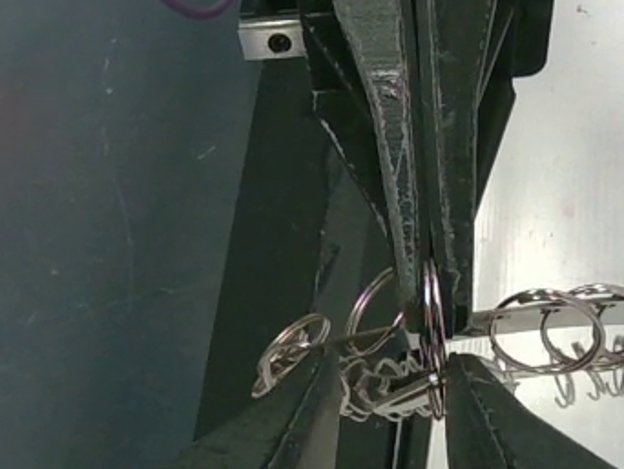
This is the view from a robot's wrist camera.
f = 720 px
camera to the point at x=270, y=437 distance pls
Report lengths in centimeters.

Its depth is about 9.6 centimeters.

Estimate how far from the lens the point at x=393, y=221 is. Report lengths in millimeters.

The depth is 135 millimeters.

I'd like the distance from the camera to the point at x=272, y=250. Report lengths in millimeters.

I'd estimate 490 millimeters.

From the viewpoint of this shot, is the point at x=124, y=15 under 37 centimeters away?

No.

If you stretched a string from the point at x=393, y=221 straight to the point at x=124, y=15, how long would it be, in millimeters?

Roughly 540 millimeters.

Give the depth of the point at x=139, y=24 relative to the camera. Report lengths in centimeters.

Somewhere near 60.9 centimeters.

